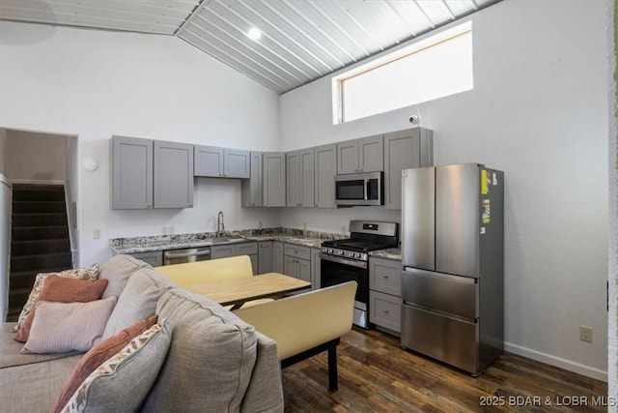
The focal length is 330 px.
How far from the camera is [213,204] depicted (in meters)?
5.16

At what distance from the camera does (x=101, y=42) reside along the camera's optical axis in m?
4.18

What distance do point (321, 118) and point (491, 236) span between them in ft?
9.98

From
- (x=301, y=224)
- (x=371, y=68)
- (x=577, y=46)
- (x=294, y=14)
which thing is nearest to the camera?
(x=577, y=46)

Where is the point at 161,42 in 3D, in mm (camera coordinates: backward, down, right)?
(-4617, -2306, -2069)

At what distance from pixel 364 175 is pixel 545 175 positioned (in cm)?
181

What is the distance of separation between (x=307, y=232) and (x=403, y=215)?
2.32 m

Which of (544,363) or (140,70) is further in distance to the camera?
(140,70)

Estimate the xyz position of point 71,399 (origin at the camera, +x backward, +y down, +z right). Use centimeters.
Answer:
(-105, 62, -76)

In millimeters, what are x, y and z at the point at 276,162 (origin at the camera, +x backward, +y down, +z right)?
(-5363, -725, -528)

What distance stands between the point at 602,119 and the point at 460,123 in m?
1.16

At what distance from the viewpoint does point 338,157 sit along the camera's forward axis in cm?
443

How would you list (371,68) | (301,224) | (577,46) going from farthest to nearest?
(301,224) > (371,68) > (577,46)

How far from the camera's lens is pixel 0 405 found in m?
1.53

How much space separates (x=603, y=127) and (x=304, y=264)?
3.41m

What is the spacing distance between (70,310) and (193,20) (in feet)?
12.3

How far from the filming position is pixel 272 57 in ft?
15.6

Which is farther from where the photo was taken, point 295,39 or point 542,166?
point 295,39

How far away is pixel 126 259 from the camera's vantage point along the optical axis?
2564 mm

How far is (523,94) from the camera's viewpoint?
3.06 metres

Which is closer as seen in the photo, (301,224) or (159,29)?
(159,29)

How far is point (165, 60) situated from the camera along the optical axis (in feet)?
15.3

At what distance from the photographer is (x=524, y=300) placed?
3.06m
